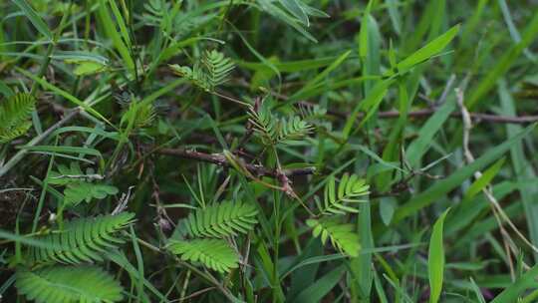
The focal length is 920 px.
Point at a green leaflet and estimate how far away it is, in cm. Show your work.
Location: (207, 253)
Opposite edges: (169, 245), (238, 260)
Size in the image = √((238 - 169)² + (260 - 245)²) = 71 px
Actual size ≈ 2.7 cm
Distance from the camera = focal length × actual size / size in the image = 920 × 2.7 / 71 = 35.0 cm
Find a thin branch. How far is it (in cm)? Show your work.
Location: (226, 164)
Opposite edges: (156, 151), (312, 172)
Size in the image = √((312 - 156)² + (172 - 151)²) = 157 px
Actual size ≈ 6.3 cm
Distance from the camera = focal length × actual size / size in the image = 920 × 6.3 / 157 = 36.9 cm
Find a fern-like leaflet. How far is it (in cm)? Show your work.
Location: (81, 240)
Opposite edges: (26, 259), (132, 221)
Size in the image = √((132 - 26)² + (259 - 221)²) = 113 px
Actual size ≈ 4.2 cm
Distance from the camera = focal length × actual size / size in the image = 920 × 4.2 / 113 = 34.2 cm
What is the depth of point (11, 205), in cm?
36.1
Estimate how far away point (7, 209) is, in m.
0.362
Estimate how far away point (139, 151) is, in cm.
39.2
